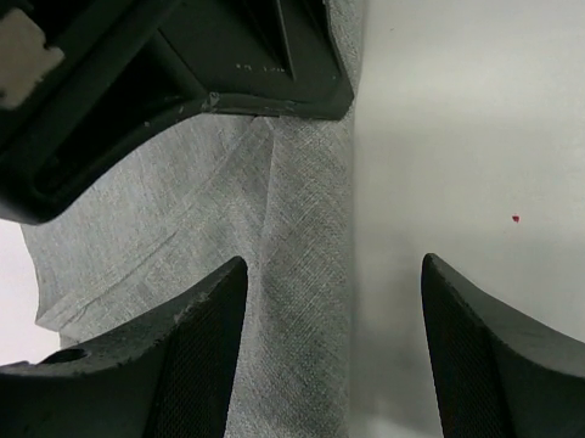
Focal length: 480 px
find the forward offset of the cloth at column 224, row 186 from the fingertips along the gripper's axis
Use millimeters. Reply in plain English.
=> Looks like 56 millimetres.
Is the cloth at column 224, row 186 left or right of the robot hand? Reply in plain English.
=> Pretty sure it's left.
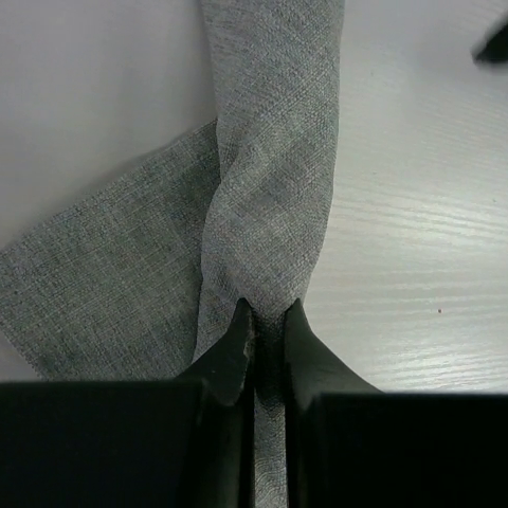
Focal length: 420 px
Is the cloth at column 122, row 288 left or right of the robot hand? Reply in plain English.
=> Pretty sure it's left.
